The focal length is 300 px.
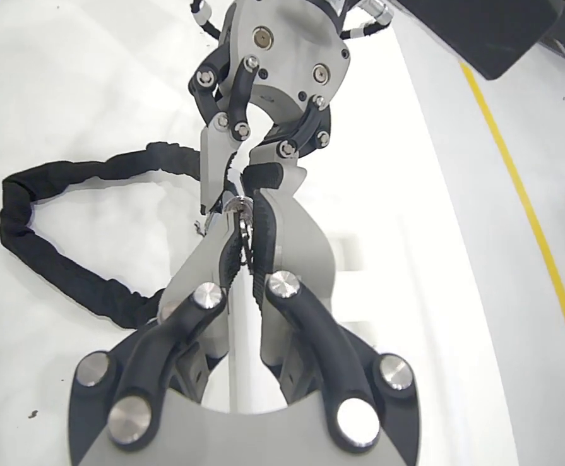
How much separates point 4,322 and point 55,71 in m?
0.26

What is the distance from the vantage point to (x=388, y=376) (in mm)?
71

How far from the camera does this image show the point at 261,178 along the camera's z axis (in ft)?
0.57

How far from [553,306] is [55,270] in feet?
6.49

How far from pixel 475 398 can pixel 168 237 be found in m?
0.38

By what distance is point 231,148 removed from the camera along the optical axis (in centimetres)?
16.1

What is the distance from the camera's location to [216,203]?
16.5 cm

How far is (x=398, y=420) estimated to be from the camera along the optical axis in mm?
65

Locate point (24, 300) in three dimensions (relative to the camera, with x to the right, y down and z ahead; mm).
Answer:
(-209, 56, 223)

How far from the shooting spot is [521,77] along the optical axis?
229.6 centimetres

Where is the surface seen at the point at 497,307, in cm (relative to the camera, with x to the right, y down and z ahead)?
(90.9, 31.9, 133.6)

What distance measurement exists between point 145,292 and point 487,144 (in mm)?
2034

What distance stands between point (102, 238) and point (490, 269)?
158.0 cm

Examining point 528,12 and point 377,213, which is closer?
point 528,12

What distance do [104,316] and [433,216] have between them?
1.301 ft

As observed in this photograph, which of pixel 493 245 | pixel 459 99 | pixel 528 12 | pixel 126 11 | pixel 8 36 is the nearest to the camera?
pixel 528 12

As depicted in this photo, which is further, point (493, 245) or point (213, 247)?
point (493, 245)

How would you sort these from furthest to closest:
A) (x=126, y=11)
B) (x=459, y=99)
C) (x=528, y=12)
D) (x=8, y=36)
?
(x=459, y=99)
(x=126, y=11)
(x=8, y=36)
(x=528, y=12)

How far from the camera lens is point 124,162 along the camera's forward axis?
275mm

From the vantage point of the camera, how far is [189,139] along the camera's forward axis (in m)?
0.32

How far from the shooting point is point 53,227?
0.805 feet

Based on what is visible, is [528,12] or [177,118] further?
[177,118]

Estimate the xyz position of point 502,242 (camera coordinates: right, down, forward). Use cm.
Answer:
(104.1, 5.1, 148.9)
